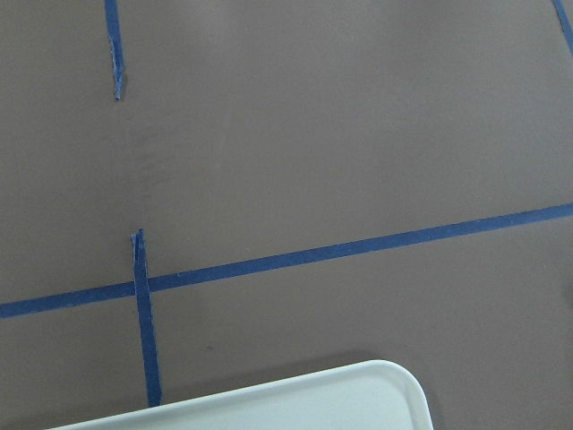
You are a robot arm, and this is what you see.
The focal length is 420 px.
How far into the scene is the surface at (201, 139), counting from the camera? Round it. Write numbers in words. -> thirty-three centimetres
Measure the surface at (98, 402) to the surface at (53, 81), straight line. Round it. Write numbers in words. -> twenty-four centimetres
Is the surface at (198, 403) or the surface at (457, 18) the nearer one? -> the surface at (198, 403)
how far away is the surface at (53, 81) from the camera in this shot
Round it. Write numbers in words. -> thirty-three centimetres
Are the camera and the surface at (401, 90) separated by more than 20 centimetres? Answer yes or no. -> yes
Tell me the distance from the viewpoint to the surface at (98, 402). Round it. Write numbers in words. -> twenty-eight centimetres
